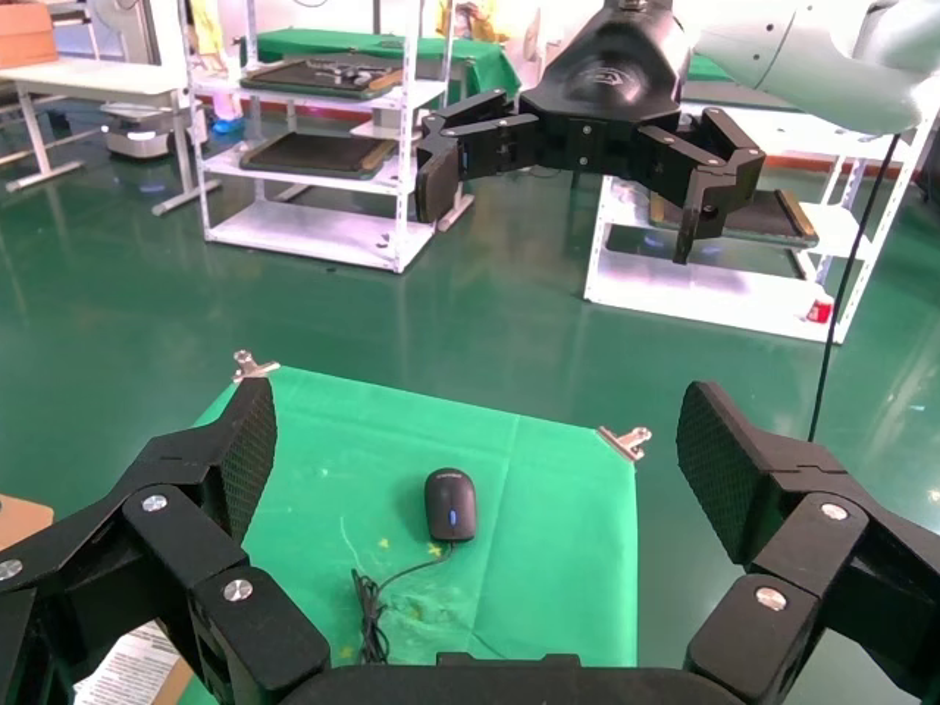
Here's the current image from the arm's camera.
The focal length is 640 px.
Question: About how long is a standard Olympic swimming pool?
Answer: A standard Olympic swimming pool is 50 meters long.

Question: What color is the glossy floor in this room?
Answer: Green

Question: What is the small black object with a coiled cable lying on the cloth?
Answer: A wired computer mouse

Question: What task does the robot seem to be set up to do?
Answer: Pick up an item from the table

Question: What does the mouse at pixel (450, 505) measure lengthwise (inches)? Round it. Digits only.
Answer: 3

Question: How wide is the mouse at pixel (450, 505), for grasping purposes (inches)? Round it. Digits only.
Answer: 2

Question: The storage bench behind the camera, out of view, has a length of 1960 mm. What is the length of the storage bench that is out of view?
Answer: 1960 mm

